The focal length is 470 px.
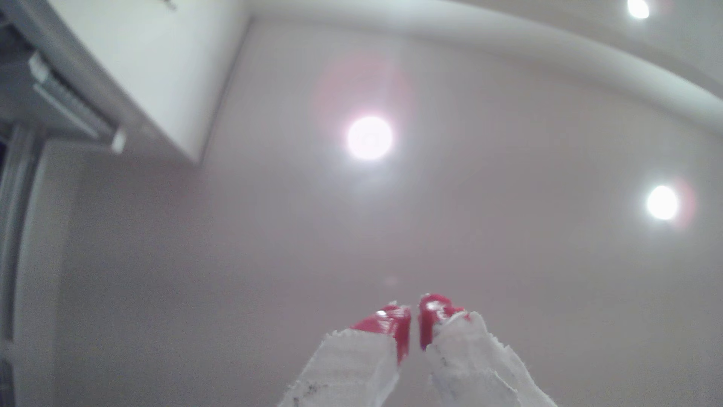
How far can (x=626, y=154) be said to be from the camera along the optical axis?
68.0 cm

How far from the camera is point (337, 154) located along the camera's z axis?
637mm

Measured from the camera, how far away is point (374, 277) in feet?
2.007

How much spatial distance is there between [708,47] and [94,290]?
1.215 m

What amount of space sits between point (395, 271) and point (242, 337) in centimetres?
22.6

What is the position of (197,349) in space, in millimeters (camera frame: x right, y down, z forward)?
(-254, 190, 578)

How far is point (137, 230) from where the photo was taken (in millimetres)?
598

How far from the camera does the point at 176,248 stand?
59.9 centimetres

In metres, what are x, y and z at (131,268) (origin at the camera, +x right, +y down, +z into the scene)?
(-0.365, 0.082, 0.589)

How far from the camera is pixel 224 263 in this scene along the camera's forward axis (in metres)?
0.600

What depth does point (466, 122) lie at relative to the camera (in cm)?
66.2

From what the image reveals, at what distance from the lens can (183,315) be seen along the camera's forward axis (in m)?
0.584

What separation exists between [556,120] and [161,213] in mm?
615

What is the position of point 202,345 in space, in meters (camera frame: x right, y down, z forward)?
(-0.245, 0.184, 0.580)

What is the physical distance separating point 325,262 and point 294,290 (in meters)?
0.056

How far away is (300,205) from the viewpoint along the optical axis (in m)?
0.621

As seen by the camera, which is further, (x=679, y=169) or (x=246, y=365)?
(x=679, y=169)

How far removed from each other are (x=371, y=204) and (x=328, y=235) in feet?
0.232

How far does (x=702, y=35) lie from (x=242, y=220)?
94.1cm
